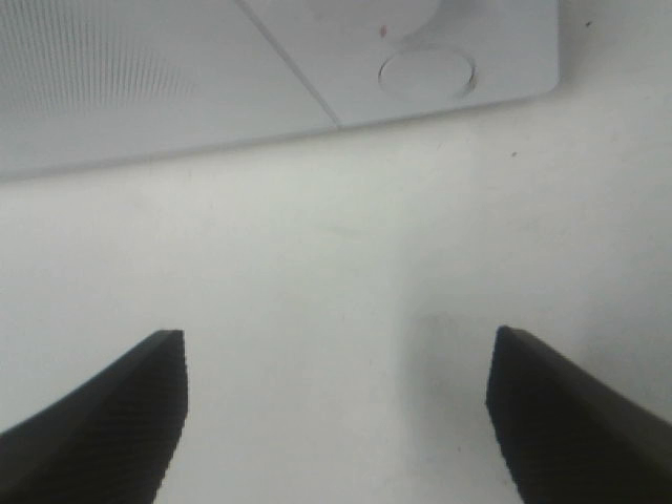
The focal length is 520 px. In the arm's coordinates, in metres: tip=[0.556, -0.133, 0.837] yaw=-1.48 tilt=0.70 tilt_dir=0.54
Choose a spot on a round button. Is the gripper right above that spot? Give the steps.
Round button: at (431, 76)
Going straight down, the gripper lands at: (413, 368)
Error right in the image ~ 0.016 m
Error up in the image ~ 0.111 m
Image right, in the arm's axes = (cos(yaw), sin(yaw)) = (cos(-1.48), sin(-1.48)) = (0.091, -0.996)
Image up, in the arm's axes = (-sin(yaw), cos(yaw)) = (0.996, 0.091)
Move = error right * image right + error up * image up = 0.016 * (0.091, -0.996) + 0.111 * (0.996, 0.091) = (0.112, -0.006) m
Goal = tip + move = (0.556, -0.133) + (0.112, -0.006) = (0.668, -0.139) m
Distance to move = sqrt(0.112**2 + (-0.006)**2) = 0.112 m
Lined up (within 0.02 m)? 0.112 >= 0.02, so no
